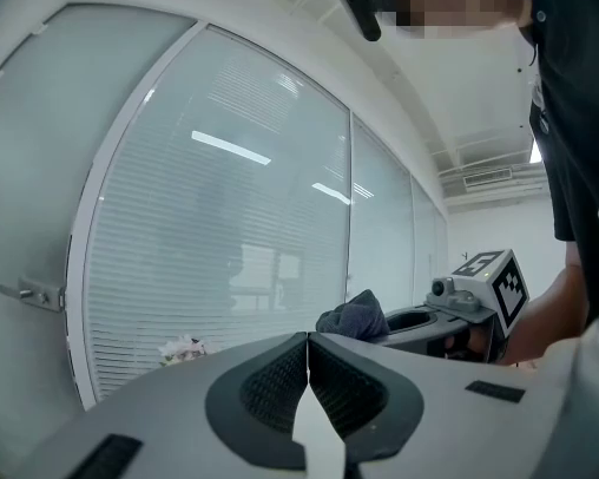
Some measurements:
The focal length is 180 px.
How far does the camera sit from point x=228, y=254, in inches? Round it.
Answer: 23
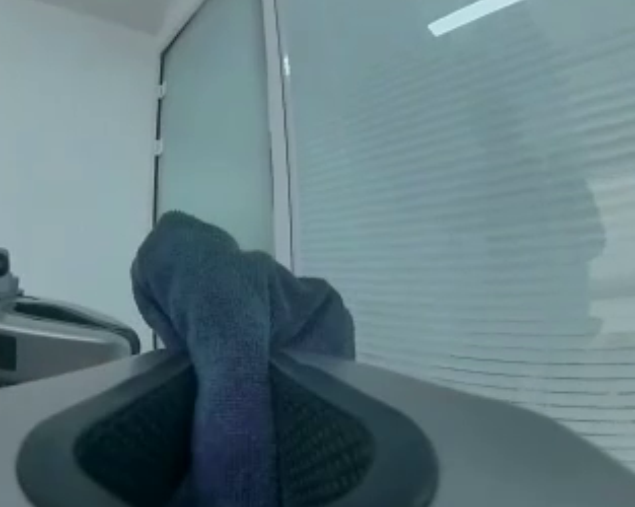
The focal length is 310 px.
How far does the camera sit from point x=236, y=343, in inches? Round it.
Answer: 4
